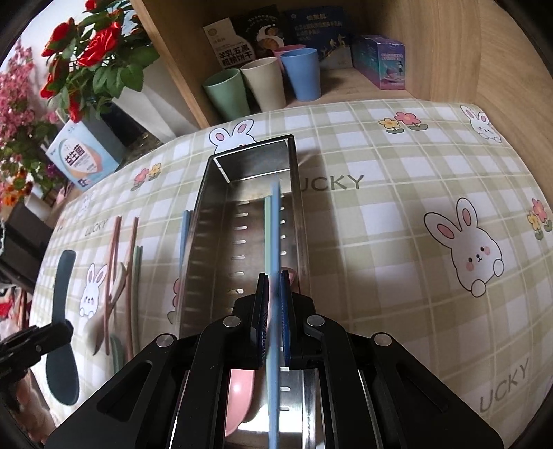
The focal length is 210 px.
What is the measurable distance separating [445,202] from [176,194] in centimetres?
32.2

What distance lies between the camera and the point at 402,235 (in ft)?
0.514

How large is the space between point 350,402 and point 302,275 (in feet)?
0.289

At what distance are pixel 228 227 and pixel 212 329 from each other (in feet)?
0.484

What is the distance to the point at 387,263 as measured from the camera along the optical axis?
0.489 ft

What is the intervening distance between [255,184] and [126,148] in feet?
1.840

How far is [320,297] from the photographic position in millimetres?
151

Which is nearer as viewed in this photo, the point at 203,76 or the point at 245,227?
the point at 245,227

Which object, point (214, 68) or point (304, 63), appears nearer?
point (304, 63)

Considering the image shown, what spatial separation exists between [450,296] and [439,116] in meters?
0.283

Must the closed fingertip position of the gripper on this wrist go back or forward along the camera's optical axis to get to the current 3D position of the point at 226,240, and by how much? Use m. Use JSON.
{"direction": "forward", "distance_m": 0.074}

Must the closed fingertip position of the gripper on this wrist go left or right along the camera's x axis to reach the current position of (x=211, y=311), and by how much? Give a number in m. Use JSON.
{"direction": "left", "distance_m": 0.053}

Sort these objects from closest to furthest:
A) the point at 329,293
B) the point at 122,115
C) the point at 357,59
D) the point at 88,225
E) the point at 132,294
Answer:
the point at 329,293 < the point at 132,294 < the point at 88,225 < the point at 357,59 < the point at 122,115

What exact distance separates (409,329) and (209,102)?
0.418m

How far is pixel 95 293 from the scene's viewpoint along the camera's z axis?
0.728 feet

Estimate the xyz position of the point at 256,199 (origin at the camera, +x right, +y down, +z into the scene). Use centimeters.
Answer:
(-1.7, -3.1, 22.1)

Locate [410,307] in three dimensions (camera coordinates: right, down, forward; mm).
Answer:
(101, 58, 126)

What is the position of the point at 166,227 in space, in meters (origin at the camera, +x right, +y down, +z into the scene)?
(-0.131, -0.003, 0.240)

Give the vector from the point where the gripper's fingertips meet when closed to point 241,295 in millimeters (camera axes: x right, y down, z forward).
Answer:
(-27, 18, 40)

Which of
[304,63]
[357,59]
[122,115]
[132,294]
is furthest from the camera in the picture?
[122,115]

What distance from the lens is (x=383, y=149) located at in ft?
0.703

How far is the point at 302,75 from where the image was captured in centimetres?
31.4

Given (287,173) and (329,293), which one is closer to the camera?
(329,293)

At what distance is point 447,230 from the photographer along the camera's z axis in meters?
0.145

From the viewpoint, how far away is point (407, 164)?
0.194m

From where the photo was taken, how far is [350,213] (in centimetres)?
18.2

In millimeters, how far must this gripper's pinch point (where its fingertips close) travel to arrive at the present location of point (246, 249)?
69
